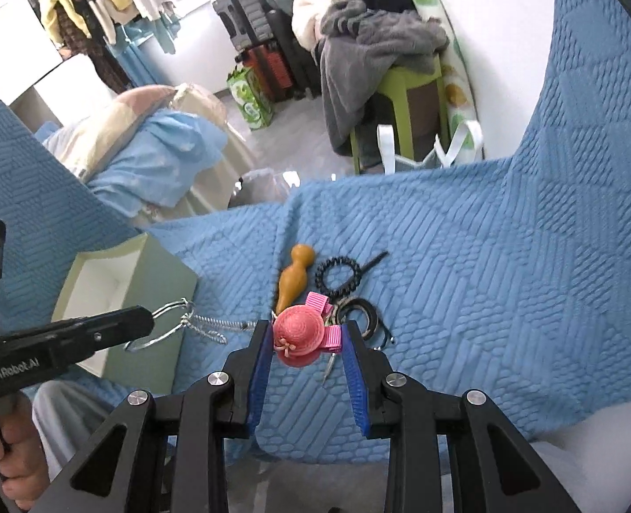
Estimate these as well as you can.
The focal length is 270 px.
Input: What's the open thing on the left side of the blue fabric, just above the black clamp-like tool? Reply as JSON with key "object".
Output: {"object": "box"}
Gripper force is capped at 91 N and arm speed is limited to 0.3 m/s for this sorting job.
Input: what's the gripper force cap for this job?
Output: The gripper force is capped at 91 N.
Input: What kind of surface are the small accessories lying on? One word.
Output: Fabric
Input: Which is closer: the pink hat-shaped hair clip near (300, 332), the spot at (123, 213)?
Output: pink hat-shaped hair clip near (300, 332)
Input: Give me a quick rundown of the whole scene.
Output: A black two-jawed gripper reaches over a quilted blue cloth with a small pile of hair accessories and other little items, next to an open pale green box. A second black tool and part of a hand come in from the left. Behind the cloth is a cluttered room with hanging clothes, bedding, luggage and a green stool with a grey cloth on it.
